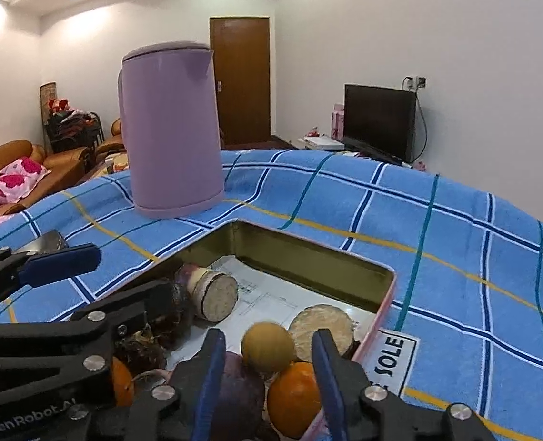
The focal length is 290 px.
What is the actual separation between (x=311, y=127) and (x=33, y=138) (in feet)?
11.977

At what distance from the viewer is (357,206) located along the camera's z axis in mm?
332

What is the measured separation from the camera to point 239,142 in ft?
14.275

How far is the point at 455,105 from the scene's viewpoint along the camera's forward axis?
4.162 feet

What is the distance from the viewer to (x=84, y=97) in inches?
131.77

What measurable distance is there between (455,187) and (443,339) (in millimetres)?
213

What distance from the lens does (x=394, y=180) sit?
0.347 meters

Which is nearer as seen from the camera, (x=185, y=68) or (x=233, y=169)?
(x=185, y=68)

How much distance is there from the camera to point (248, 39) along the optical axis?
147.49 inches

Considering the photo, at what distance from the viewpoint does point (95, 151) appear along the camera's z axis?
291.7 centimetres

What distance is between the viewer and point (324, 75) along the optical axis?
2.652 meters

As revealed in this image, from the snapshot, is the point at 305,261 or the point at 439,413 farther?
the point at 305,261

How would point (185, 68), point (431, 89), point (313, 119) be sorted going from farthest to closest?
point (313, 119)
point (431, 89)
point (185, 68)

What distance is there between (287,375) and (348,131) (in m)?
2.252

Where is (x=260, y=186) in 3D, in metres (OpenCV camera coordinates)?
(-0.015, -0.049, 0.417)

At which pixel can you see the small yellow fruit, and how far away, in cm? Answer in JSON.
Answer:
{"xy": [268, 346], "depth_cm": 11.9}

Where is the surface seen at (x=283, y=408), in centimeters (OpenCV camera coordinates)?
(0.6, 8.6, 11.5)
